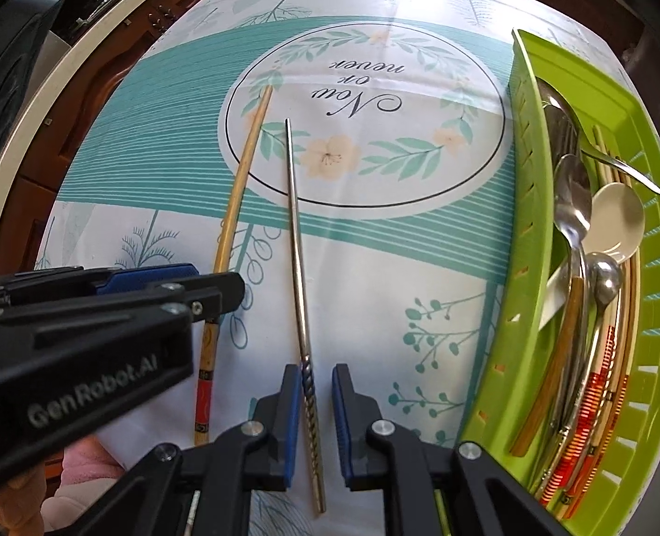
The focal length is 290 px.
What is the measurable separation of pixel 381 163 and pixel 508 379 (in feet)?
0.393

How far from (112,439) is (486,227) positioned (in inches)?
10.97

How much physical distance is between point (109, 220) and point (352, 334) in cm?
21.2

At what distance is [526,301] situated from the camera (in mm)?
83

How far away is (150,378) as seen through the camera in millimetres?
50

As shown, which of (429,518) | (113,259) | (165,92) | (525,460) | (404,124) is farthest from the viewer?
(165,92)

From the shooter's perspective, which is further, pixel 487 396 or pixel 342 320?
pixel 342 320

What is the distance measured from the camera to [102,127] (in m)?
0.231

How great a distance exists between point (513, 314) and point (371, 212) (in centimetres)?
8.2

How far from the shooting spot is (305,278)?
139 mm

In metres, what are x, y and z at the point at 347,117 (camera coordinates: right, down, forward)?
(0.012, -0.093, 0.158)

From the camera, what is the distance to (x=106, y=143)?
0.217m

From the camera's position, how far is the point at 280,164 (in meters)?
0.158

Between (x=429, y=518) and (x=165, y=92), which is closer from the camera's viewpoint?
(x=429, y=518)

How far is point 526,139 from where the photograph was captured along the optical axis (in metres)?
0.111

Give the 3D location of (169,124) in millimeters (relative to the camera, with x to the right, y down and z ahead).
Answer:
(-133, -126, 194)

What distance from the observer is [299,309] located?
13.4cm

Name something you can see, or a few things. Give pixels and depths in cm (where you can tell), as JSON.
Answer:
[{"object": "metal chopstick", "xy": [297, 266], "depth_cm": 13.9}, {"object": "white spoon", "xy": [619, 220]}, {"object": "green slotted plastic tray", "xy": [520, 239], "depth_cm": 10.8}]
